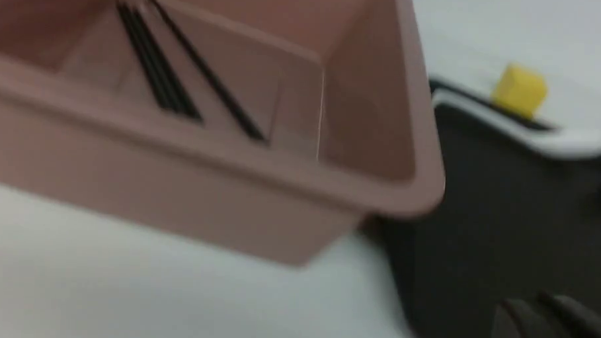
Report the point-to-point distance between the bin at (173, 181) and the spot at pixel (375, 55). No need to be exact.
Around 198 mm.
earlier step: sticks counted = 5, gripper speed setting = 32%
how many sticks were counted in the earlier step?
5 sticks
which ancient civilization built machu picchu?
the inca
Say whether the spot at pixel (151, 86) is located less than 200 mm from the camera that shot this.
Nope.
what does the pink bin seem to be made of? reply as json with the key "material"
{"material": "plastic"}
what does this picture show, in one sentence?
a blurry close view of a pinkish bin holding some thin black sticks, next to a dark flat object and a small yellow block on a white surface.
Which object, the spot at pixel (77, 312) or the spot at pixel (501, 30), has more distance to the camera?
The spot at pixel (501, 30).
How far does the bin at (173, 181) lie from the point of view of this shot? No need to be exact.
Around 262 mm.
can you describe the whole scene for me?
a dusty pink bin sits on a white surface with a few thin black sticks lying inside it. to the right there's a dark, flat area with a curved white piece and a small yellow block near it. the picture is blurry, and part of something dark, maybe the gripper, shows in the bottom right corner.
